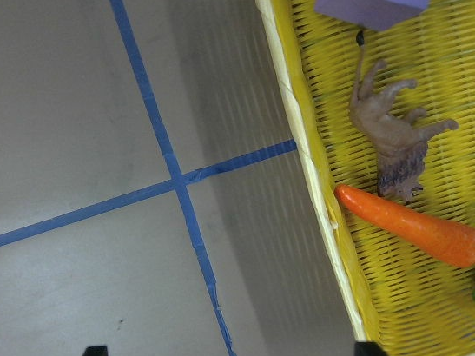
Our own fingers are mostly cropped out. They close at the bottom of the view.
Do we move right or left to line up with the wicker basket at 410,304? right
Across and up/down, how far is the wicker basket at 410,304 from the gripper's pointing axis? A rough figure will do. right by 18 centimetres, then down by 5 centimetres
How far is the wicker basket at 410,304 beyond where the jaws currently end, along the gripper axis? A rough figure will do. 21 centimetres
